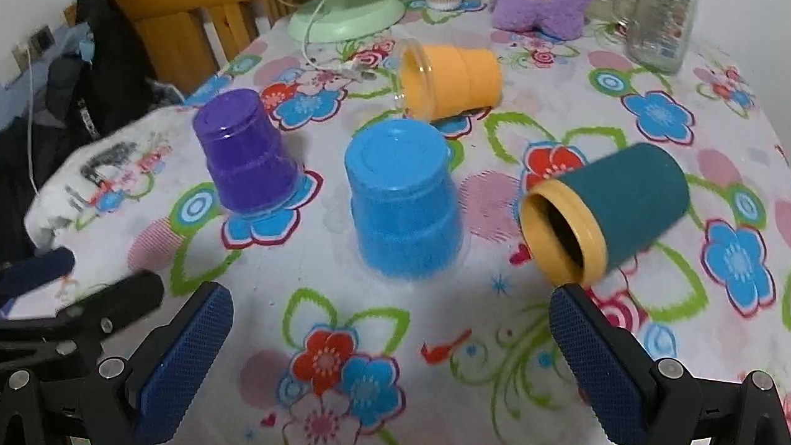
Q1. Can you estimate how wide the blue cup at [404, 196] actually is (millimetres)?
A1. 56

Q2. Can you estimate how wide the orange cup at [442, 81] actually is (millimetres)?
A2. 59

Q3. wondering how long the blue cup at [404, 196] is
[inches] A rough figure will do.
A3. 4

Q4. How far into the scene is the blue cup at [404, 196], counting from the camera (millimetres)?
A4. 181

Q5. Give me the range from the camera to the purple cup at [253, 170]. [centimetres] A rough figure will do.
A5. 26

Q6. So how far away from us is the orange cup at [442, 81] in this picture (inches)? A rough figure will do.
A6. 11

